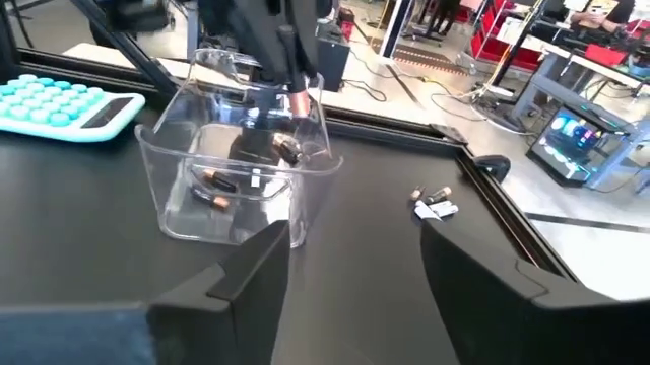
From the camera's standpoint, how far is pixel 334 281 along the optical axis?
32.0 cm

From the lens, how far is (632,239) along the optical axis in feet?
7.529

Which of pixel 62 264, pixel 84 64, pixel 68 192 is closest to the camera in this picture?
pixel 62 264

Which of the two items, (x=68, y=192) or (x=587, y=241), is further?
(x=587, y=241)

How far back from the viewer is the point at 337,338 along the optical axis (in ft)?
0.896

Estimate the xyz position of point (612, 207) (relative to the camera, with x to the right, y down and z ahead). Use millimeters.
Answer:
(2338, 219, 2620)

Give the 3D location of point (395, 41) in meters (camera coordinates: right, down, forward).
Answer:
(0.823, -1.608, 3.758)

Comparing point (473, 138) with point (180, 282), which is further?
point (473, 138)

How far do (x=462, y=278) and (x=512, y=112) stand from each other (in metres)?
4.282

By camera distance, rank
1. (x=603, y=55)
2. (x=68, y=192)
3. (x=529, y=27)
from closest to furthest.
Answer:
(x=68, y=192) < (x=603, y=55) < (x=529, y=27)

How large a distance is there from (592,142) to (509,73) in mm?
1724

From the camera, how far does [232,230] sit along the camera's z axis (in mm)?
318

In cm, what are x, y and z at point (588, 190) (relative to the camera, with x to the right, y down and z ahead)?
(226.2, 8.3, 277.0)

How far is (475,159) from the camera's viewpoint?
56.2cm

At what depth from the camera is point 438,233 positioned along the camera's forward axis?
0.092 meters

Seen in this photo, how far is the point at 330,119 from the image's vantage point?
0.569 meters

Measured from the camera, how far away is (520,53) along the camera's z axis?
3.807m

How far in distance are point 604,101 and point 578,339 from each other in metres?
4.005

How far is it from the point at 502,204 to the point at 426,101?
3.216 metres

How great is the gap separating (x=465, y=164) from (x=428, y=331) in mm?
364

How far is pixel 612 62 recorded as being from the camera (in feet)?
8.701

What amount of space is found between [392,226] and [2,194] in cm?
40.3

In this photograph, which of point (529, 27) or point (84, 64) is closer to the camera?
point (84, 64)
